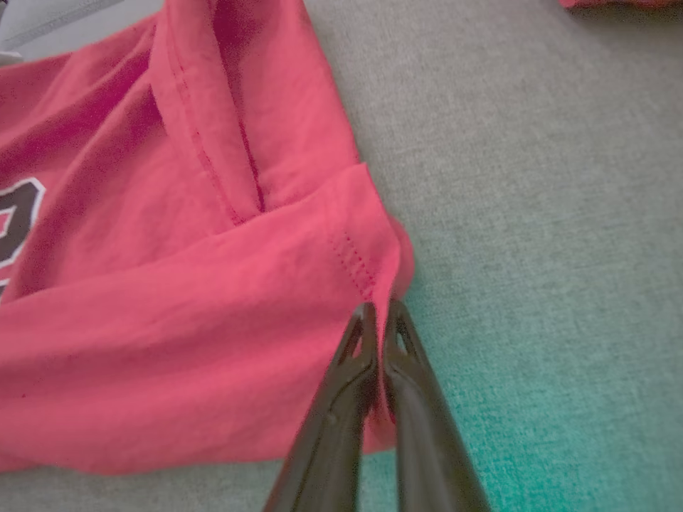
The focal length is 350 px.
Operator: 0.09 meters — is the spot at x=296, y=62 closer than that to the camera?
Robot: No
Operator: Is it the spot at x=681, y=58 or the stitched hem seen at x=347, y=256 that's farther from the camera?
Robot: The spot at x=681, y=58
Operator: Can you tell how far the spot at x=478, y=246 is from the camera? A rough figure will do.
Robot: Roughly 0.12 meters
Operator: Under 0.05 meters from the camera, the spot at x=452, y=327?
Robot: No
